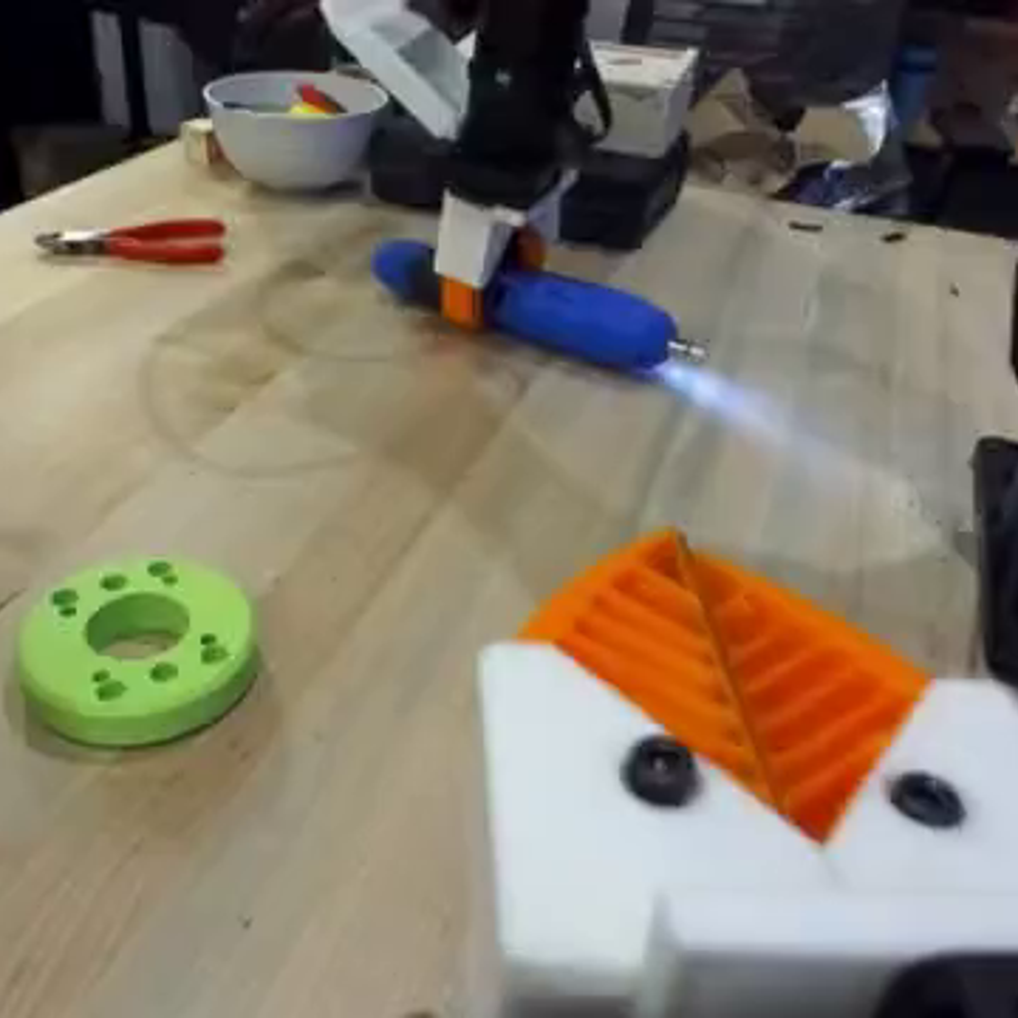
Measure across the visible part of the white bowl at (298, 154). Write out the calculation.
True size ≈ 12.5 cm
Opposite edges: (216, 130), (371, 130)
Apparent size = 371 - 216 = 155 px
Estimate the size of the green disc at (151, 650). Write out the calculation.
True size ≈ 8.4 cm
Opposite edges: (17, 664), (254, 640)
Apparent size = sqrt((254 - 17)^2 + (664 - 640)^2) = 238 px
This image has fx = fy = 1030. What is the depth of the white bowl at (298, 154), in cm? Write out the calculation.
Depth = focal length * true size / apparent size = 1030 * 12.5 / 155 = 83.1 cm
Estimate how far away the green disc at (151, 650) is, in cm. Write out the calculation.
Depth = focal length * true size / apparent size = 1030 * 8.4 / 238 = 36.4 cm
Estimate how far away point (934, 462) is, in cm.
55.2
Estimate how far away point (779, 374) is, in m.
0.628
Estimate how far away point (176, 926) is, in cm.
31.0
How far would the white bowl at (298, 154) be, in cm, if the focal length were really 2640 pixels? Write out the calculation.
Depth = focal length * true size / apparent size = 2640 * 12.5 / 155 = 212.9 cm
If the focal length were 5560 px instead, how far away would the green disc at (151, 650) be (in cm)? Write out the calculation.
Depth = focal length * true size / apparent size = 5560 * 8.4 / 238 = 196.2 cm
